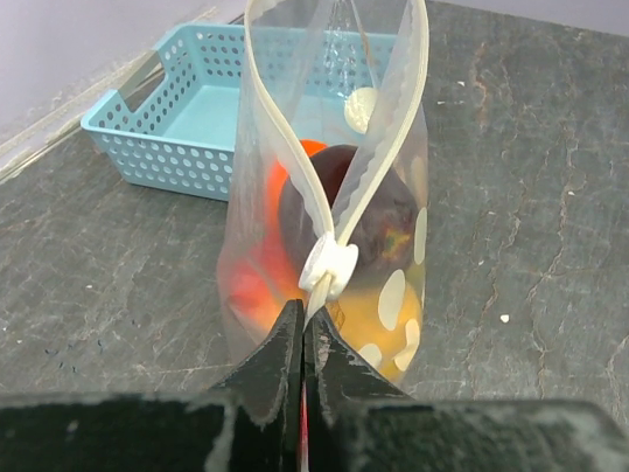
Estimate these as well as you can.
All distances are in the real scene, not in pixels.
Input: Calculate the distance from the point at (95, 168) to the point at (90, 125). Reply in plain English.
Output: About 9.6 centimeters.
Input: What distance is there between the point at (479, 276) and the point at (154, 185)? Reply in plain English.
Output: Estimated: 34.0 centimeters.
Input: From the point at (156, 377), how far is the point at (616, 63)? Reply in plain English.
Output: My estimate is 61.7 centimeters.
Input: Work out how far the point at (616, 63) is from the camera's viewpoint. Reply in plain English.
Output: 55.2 centimeters, roughly.
Input: Distance of the point at (156, 377) from the lens? Reply in plain English.
Output: That's 35.5 centimeters.
